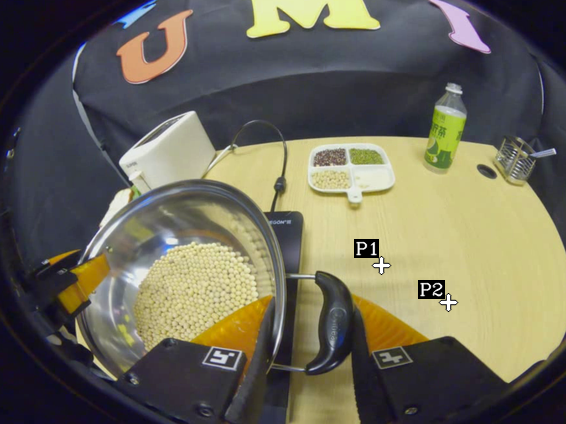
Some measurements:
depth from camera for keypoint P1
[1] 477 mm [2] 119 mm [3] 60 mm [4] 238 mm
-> [4] 238 mm
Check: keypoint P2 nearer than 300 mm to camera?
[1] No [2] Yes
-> [2] Yes
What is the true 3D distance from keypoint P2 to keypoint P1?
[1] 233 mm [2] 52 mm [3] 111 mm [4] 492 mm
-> [3] 111 mm
